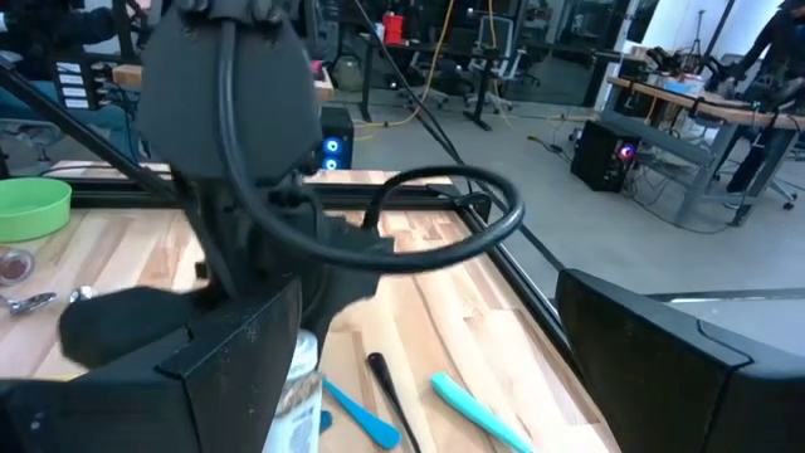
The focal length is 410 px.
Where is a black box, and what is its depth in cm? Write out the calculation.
Pixel: (605, 156)
Edges: (589, 185), (615, 128)
Size in the image = sqrt((615 - 589)^2 + (185 - 128)^2) = 63 px
Real size ≈ 50.0 cm
Depth = focal length * real size / size in the image = 410 * 50.0 / 63 = 325.4 cm
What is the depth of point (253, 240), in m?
0.20
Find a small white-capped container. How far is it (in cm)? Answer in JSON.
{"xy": [297, 417], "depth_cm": 24.2}
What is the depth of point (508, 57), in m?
4.61
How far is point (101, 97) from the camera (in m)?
1.57
